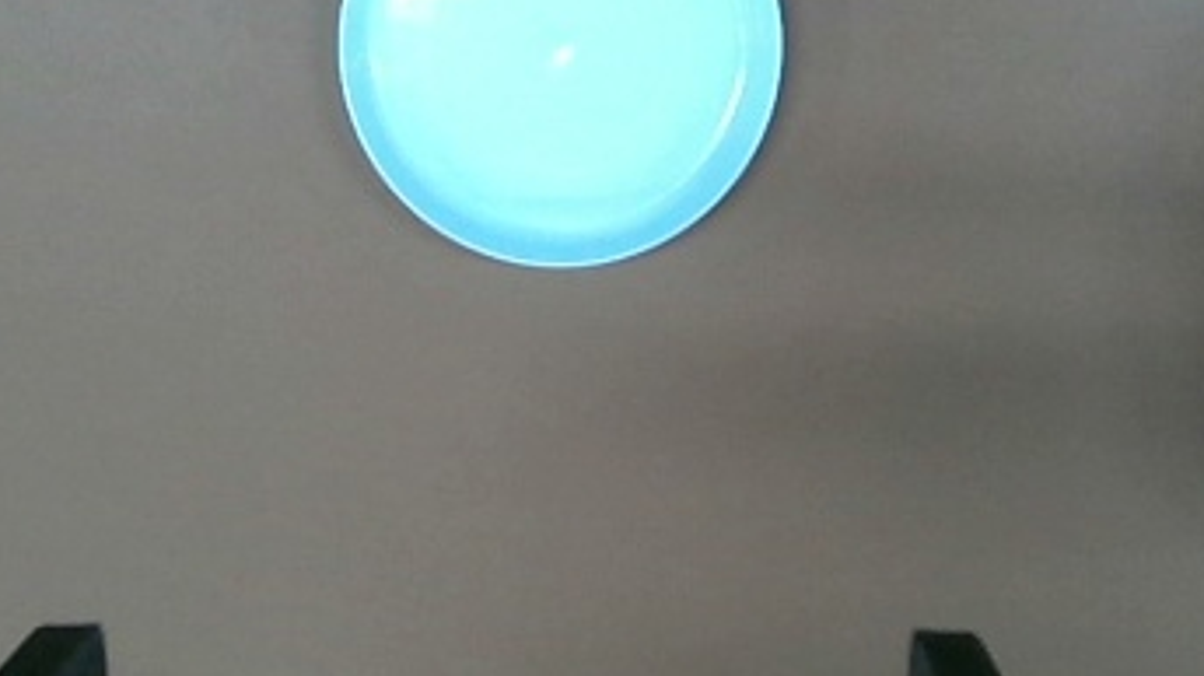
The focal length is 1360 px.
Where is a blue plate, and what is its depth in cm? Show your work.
Pixel: (561, 22)
Edge pixels: (341, 43), (782, 43)
Size in pixels = 782 − 341 = 441 px
Real size ≈ 18.6 cm
Depth = focal length × real size / size in pixels = 1360 × 18.6 / 441 = 57.4 cm
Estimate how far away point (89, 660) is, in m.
0.146
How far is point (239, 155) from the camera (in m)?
0.592
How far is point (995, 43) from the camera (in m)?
0.588
